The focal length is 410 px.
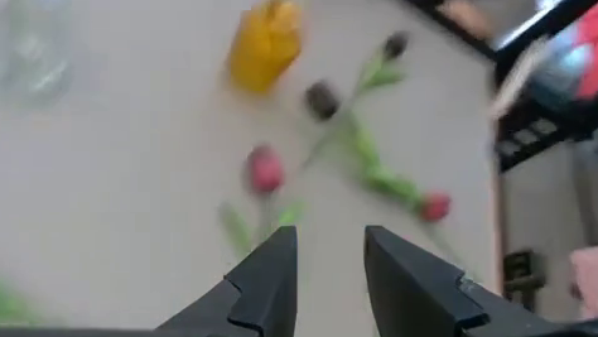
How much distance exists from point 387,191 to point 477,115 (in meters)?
0.295

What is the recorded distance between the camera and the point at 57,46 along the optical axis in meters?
0.340

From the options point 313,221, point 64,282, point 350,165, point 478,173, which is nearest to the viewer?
point 64,282

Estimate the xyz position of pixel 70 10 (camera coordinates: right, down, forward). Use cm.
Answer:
(-23.6, -16.2, 41.9)

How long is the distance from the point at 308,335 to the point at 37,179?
10.65 inches

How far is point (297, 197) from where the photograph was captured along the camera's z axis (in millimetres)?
442

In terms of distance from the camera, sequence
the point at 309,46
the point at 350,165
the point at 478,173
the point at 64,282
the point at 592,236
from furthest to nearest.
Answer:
the point at 592,236 > the point at 478,173 > the point at 309,46 > the point at 350,165 > the point at 64,282

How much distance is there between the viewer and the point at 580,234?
2.350 metres

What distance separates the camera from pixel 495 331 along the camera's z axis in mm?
56

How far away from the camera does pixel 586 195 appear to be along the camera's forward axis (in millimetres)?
2574

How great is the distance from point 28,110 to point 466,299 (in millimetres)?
396

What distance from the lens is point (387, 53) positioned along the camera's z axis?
64.9 cm

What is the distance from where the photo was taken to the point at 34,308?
0.287m

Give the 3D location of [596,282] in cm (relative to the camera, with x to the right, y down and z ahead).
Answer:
(155.0, 59.3, 210.8)

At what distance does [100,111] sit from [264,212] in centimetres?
18.4

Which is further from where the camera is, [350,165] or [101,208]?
[350,165]

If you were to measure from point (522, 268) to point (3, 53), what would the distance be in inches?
23.61

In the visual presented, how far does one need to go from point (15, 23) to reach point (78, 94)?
89mm

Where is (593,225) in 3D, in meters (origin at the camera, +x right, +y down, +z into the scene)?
(1.782, 0.344, 2.457)

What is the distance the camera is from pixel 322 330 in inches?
15.13

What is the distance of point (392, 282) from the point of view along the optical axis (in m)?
0.083

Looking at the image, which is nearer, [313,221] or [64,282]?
[64,282]
